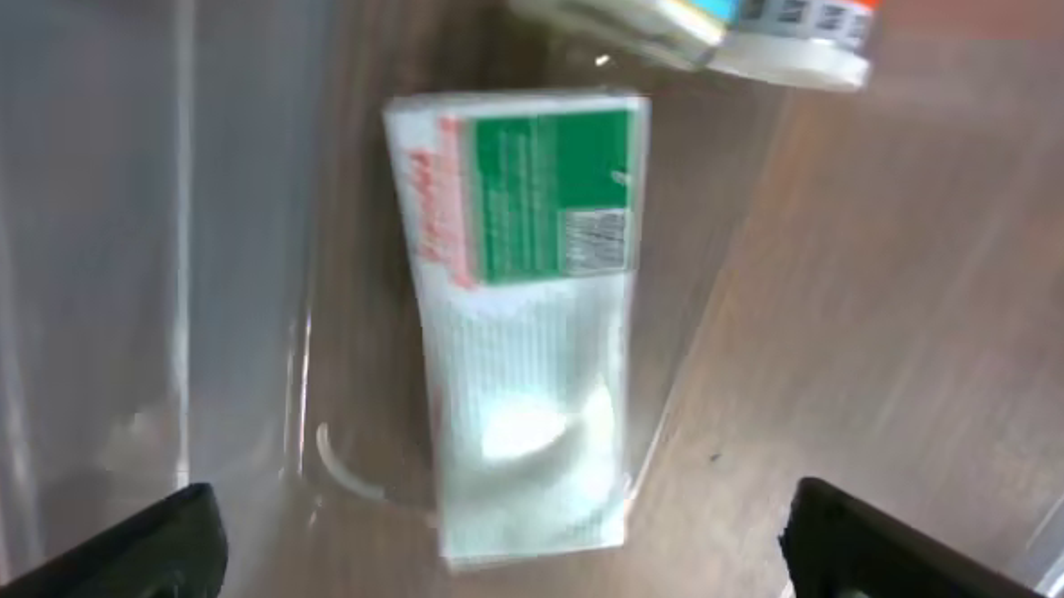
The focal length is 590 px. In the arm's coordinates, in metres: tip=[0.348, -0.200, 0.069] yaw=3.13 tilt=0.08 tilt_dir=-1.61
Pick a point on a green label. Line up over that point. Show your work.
Green label: at (550, 160)
Where the gripper would land: (506, 376)
Offset right in the picture: about 0.008 m
Offset up in the picture: about 0.050 m
Picture right, in the arm's axes = (cos(yaw), sin(yaw)) = (cos(3.13), sin(3.13)) = (-1.000, 0.012)
Picture up, in the arm's axes = (-sin(yaw), cos(yaw)) = (-0.012, -1.000)
Move = offset right * picture right + offset up * picture up = 0.008 * (-1.000, 0.012) + 0.050 * (-0.012, -1.000) = (-0.009, -0.050) m
Target = tip + move = (0.348, -0.200) + (-0.009, -0.050) = (0.339, -0.250) m
Distance to move = sqrt((-0.009)^2 + (-0.050)^2) = 0.051 m
Lined up already (within 0.02 m)? 0.051 >= 0.02, so no
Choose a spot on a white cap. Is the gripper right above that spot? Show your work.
White cap: at (773, 60)
Where the gripper would land: (506, 376)
Offset right in the picture: about 0.050 m
Offset up in the picture: about 0.070 m
Picture right, in the arm's axes = (cos(yaw), sin(yaw)) = (cos(3.13), sin(3.13)) = (-1.000, 0.012)
Picture up, in the arm's axes = (-sin(yaw), cos(yaw)) = (-0.012, -1.000)
Move = offset right * picture right + offset up * picture up = 0.050 * (-1.000, 0.012) + 0.070 * (-0.012, -1.000) = (-0.051, -0.069) m
Target = tip + move = (0.348, -0.200) + (-0.051, -0.069) = (0.297, -0.269) m
Distance to move = sqrt((-0.051)^2 + (-0.069)^2) = 0.086 m
Lined up (within 0.02 m)? 0.086 >= 0.02, so no
